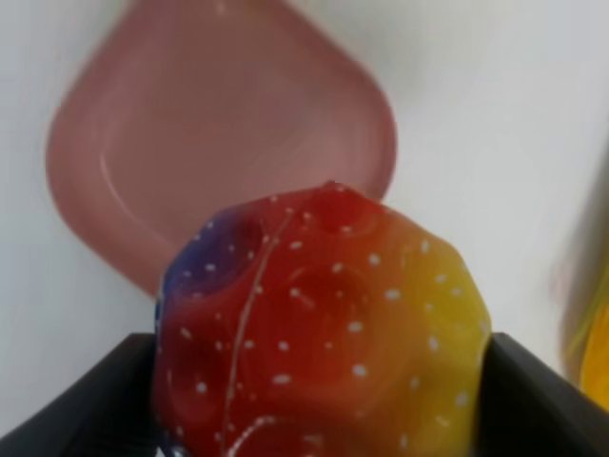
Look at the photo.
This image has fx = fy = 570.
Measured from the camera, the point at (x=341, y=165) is 235 mm away.
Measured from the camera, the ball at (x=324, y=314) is 87 mm away.
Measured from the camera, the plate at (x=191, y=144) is 241 mm away.
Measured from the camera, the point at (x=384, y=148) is 235 mm away.
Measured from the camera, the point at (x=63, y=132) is 246 mm away.
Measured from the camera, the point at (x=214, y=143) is 240 mm away.
